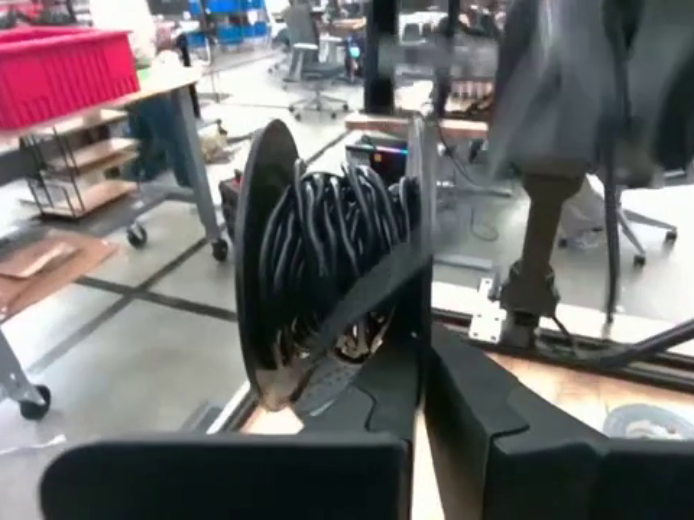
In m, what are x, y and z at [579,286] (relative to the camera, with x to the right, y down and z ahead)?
(1.174, 0.135, 2.302)

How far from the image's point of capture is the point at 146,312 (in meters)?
2.254

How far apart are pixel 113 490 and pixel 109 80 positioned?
176.4cm

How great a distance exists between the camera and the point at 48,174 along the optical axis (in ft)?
7.120

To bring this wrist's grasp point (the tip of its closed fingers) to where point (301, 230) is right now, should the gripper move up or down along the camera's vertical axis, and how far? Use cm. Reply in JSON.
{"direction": "up", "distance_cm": 2.7}

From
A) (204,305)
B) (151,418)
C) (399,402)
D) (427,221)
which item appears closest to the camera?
(399,402)

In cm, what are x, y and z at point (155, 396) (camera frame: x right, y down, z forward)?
(-72.2, 51.7, 179.7)

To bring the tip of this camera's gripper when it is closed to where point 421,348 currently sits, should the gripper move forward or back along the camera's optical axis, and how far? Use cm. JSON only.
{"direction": "back", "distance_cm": 2.0}

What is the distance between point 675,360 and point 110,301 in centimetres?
234.3

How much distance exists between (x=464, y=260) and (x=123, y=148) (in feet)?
5.994

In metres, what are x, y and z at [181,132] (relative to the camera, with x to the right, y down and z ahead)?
(-0.748, -0.581, 2.163)

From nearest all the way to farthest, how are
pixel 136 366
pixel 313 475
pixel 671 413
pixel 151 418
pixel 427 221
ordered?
pixel 313 475
pixel 427 221
pixel 671 413
pixel 151 418
pixel 136 366

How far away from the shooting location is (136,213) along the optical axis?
2286 mm

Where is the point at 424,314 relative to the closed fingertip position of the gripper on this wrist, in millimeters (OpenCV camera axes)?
(1, -8, -7)

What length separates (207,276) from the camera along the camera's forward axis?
2.515m

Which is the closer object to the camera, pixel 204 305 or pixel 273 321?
pixel 273 321

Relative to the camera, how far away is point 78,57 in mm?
1398

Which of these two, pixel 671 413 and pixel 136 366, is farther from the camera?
pixel 136 366

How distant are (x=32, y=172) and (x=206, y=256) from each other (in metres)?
0.898

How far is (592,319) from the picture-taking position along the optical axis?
84.3 centimetres

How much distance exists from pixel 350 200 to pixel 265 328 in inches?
1.45

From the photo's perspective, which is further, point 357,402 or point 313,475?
point 357,402

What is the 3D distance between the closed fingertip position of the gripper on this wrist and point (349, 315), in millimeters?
17

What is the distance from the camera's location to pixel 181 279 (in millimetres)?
2497

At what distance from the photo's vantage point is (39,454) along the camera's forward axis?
1.576 m

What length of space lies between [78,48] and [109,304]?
4.280ft

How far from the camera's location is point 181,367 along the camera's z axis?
1.924 meters
